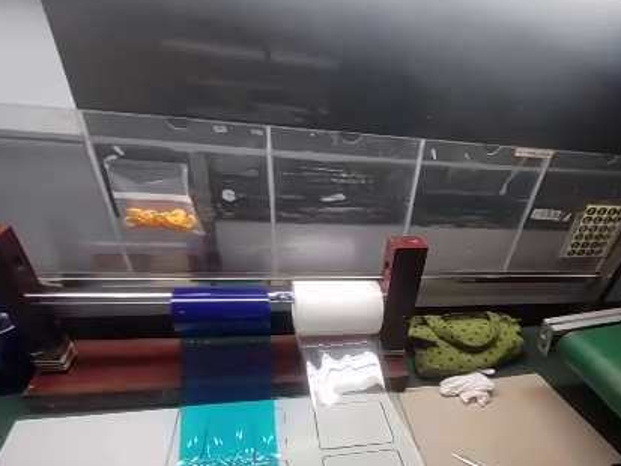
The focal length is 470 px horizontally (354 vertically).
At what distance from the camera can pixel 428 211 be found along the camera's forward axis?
798mm

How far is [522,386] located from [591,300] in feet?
1.088

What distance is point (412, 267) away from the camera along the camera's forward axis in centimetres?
69.1

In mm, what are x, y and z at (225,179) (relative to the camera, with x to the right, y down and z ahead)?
(-114, -92, 764)

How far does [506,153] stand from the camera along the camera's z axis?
0.771 metres

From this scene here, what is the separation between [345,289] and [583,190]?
1.634 ft

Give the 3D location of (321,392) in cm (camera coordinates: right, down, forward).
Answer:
(0.9, 29.8, 63.6)

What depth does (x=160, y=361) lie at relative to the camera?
77.3cm

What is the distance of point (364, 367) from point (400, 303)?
0.147 meters

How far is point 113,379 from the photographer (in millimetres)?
734

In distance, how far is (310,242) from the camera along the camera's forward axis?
900 millimetres

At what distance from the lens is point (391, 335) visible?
71.4cm

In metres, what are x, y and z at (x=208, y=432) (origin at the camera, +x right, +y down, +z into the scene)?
(-0.155, 0.374, 0.640)

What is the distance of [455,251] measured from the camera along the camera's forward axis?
0.843m

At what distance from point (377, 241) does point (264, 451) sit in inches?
20.40

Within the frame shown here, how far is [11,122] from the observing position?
2.298 feet

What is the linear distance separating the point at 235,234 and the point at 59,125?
0.264 meters
